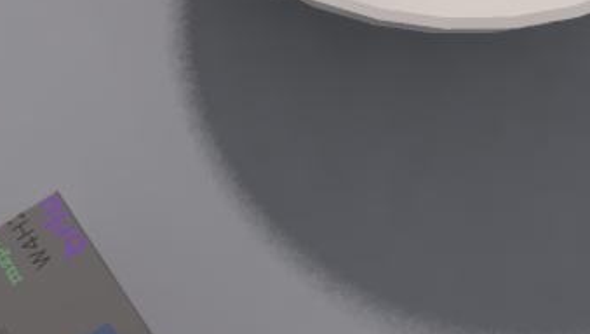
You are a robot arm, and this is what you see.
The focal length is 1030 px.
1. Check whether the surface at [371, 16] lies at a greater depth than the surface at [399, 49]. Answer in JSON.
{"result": false}
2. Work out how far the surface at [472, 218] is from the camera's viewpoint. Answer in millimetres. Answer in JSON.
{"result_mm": 280}
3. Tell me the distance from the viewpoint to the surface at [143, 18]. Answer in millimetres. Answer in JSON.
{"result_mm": 290}
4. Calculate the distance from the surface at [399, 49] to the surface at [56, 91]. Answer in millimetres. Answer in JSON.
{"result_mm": 97}
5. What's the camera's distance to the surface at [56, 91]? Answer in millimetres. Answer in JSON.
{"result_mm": 280}
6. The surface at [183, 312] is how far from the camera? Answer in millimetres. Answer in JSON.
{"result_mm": 263}
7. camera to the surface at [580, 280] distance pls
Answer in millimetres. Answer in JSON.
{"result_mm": 277}
